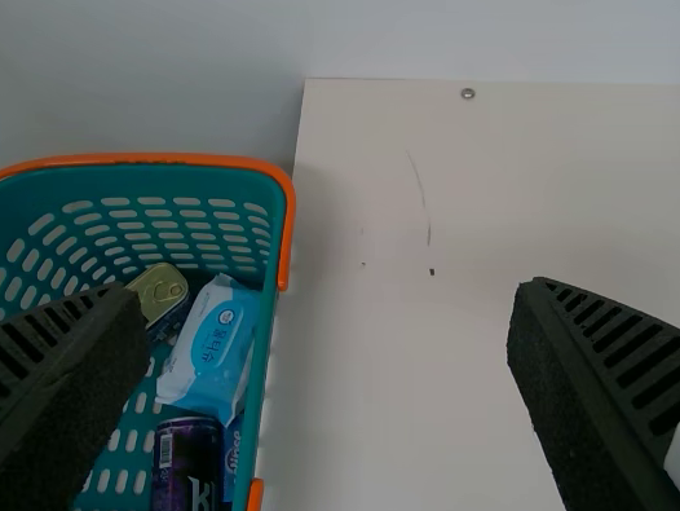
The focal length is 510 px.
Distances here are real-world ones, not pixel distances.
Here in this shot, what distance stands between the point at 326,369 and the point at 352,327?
3.9cm

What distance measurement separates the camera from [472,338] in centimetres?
39.3

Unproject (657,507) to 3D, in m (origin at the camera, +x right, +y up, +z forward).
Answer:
(0.038, -0.030, 0.058)

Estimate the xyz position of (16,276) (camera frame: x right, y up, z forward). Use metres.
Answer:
(-0.280, -0.018, 0.446)

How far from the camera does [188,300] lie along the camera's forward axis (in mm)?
539

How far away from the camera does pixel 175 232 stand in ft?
1.704

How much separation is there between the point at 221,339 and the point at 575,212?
1.162ft

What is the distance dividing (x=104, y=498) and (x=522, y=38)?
1.953 ft

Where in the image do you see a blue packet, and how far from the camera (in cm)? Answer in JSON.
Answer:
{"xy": [213, 342], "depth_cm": 50.2}

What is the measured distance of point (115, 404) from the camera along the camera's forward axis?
10.3 centimetres

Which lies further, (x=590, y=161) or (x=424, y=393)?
(x=590, y=161)

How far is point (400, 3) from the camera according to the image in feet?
1.488

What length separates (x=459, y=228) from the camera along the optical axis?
44.1 centimetres

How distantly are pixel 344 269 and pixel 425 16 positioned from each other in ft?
0.818

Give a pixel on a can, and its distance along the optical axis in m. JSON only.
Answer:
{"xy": [186, 492], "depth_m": 0.433}

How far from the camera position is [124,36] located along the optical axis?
0.506m

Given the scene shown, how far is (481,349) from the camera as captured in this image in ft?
1.274

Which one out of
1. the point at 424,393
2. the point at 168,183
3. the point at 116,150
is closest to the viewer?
the point at 424,393

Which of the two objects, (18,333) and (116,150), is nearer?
(18,333)
